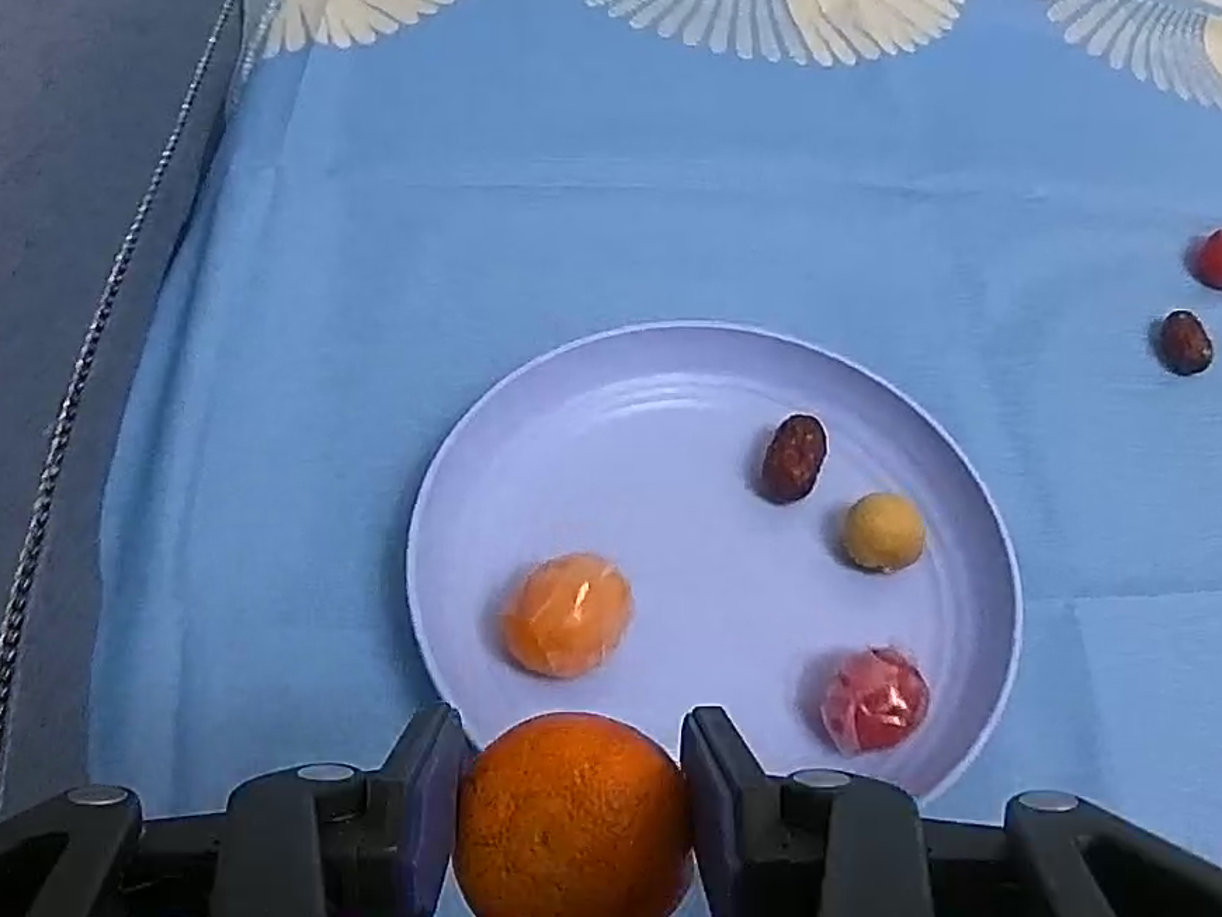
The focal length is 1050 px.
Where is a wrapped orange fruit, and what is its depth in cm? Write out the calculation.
Position in the image: (568, 614)
Opposite edges: (532, 674), (600, 556)
Size in the image = sqrt((600 - 532)^2 + (674 - 556)^2) = 136 px
Actual size ≈ 4.1 cm
Depth = focal length * actual size / size in the image = 1050 * 4.1 / 136 = 31.7 cm
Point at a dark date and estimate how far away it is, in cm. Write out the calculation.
Position in the image: (795, 459)
Opposite edges: (775, 504), (809, 415)
Size in the image = sqrt((809 - 775)^2 + (504 - 415)^2) = 95 px
Actual size ≈ 3.3 cm
Depth = focal length * actual size / size in the image = 1050 * 3.3 / 95 = 36.5 cm
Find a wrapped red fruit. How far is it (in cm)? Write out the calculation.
Position in the image: (877, 701)
Opposite edges: (866, 650), (880, 751)
Size in the image = sqrt((880 - 866)^2 + (751 - 650)^2) = 102 px
Actual size ≈ 3.1 cm
Depth = focal length * actual size / size in the image = 1050 * 3.1 / 102 = 31.9 cm
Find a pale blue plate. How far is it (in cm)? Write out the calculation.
Position in the image: (610, 396)
Opposite edges: (412, 512), (1018, 584)
Size in the image = sqrt((1018 - 412)^2 + (584 - 512)^2) = 610 px
Actual size ≈ 19.9 cm
Depth = focal length * actual size / size in the image = 1050 * 19.9 / 610 = 34.3 cm
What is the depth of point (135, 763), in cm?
28.5
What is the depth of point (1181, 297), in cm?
43.9
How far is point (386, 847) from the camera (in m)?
0.095
